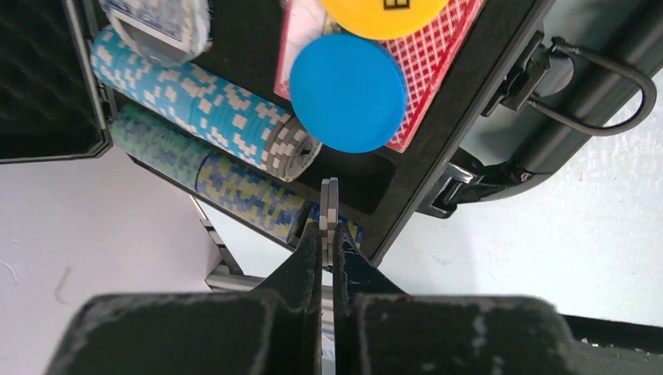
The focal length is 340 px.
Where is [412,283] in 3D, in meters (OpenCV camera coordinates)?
(0.068, 0.082, 0.289)

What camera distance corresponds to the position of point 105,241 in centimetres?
35.6

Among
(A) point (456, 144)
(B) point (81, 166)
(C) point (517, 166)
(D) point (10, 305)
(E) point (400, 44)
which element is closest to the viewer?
(E) point (400, 44)

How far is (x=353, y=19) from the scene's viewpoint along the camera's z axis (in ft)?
0.375

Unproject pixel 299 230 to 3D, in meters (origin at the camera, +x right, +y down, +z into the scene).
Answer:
(-0.020, 0.025, 0.204)

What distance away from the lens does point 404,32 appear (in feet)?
0.365

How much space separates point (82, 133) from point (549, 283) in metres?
0.351

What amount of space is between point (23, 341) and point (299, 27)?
0.372m

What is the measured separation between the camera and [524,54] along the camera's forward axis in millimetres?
115

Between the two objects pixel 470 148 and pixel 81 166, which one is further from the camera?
pixel 81 166

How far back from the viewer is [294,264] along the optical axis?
9.5cm

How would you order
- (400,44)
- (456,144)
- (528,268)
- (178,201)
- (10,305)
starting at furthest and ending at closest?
(178,201), (10,305), (528,268), (456,144), (400,44)

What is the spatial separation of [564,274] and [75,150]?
0.354 m

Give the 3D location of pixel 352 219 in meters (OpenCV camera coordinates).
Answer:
(0.011, 0.018, 0.196)

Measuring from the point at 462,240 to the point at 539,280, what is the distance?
0.194 ft

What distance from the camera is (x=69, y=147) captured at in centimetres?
24.3

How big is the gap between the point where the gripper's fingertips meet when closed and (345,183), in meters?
0.047

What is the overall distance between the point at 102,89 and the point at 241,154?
0.401 feet

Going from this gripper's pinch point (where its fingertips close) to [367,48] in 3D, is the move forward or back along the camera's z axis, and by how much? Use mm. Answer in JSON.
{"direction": "back", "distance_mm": 29}

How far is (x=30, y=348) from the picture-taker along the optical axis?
30.3cm

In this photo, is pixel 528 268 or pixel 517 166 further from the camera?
pixel 528 268

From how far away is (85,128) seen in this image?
24.4cm

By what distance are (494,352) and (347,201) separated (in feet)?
0.530

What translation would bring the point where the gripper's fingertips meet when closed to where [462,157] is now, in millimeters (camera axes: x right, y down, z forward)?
(61, -32, 6)

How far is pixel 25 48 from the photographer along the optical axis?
0.666 ft

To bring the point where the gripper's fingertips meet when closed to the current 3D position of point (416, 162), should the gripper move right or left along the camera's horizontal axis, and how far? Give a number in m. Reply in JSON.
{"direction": "right", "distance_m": 0.040}
